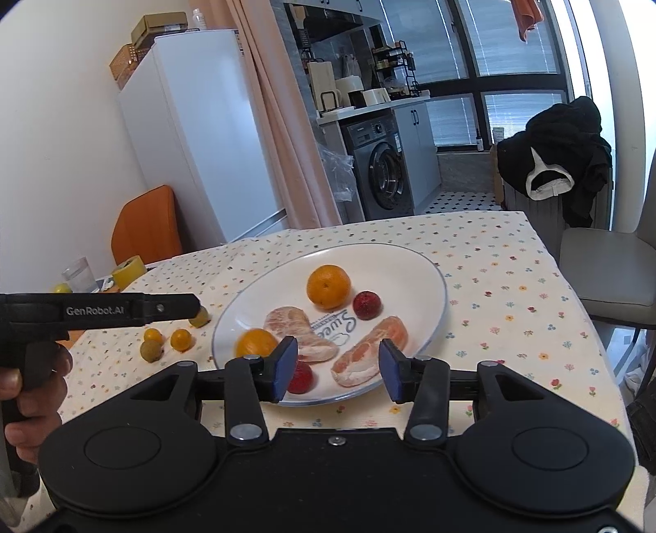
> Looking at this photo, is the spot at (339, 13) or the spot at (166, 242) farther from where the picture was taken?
The spot at (339, 13)
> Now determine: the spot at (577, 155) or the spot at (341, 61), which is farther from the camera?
The spot at (341, 61)
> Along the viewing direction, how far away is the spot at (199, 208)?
104.1 cm
